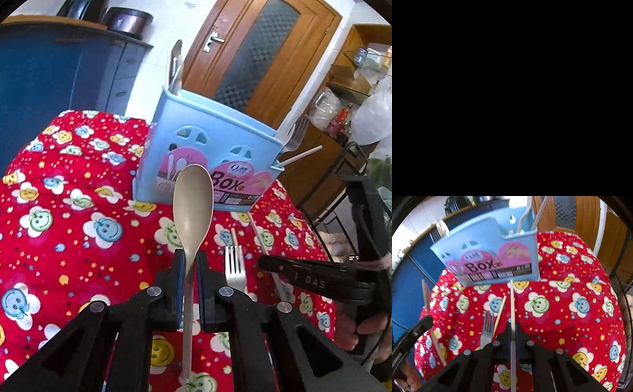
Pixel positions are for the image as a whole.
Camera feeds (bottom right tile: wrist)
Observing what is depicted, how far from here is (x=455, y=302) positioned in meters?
0.188

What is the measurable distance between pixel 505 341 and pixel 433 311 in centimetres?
25.4

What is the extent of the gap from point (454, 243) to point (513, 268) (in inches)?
4.20

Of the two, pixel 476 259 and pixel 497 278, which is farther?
pixel 497 278

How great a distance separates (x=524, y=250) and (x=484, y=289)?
10.6cm

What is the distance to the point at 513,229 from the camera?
146 mm

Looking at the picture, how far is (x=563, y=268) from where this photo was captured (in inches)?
7.54

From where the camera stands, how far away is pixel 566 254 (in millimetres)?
215

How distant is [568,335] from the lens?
10.9 centimetres

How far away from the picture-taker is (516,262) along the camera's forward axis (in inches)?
5.74

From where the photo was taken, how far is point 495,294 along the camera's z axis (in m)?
0.173

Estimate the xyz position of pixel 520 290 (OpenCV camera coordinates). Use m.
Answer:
(0.014, -0.006, 0.163)

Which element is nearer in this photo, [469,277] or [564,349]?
[564,349]

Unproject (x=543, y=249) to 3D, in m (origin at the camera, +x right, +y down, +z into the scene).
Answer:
(0.089, -0.131, 0.242)

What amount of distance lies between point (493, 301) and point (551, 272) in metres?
0.137

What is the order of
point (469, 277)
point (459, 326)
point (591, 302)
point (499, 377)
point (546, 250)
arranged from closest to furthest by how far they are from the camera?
1. point (499, 377)
2. point (591, 302)
3. point (459, 326)
4. point (469, 277)
5. point (546, 250)

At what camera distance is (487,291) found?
179 mm

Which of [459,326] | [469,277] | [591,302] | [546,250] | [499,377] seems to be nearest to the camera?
[499,377]

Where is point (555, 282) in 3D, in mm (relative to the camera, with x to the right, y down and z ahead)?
(75, -21, 152)

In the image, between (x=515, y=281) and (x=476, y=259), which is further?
(x=515, y=281)

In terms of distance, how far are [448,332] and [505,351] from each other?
167mm

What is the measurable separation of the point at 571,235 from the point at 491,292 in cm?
35.3

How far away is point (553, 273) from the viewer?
0.621ft
